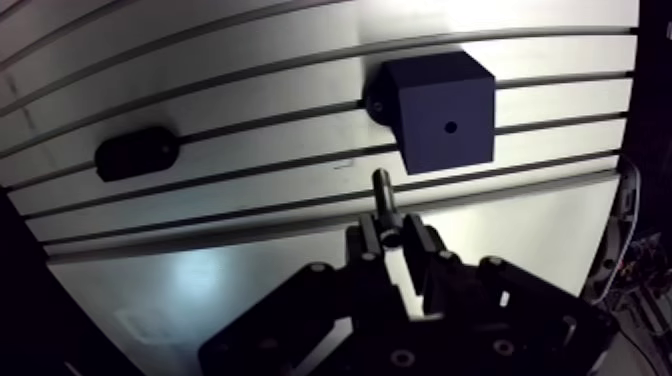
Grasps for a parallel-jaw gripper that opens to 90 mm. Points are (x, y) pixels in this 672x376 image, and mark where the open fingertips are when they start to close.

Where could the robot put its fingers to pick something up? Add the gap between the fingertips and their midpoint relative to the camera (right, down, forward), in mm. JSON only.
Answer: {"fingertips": [[112, 119], [151, 186]], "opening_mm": 86, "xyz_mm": [-197, -39, 363]}

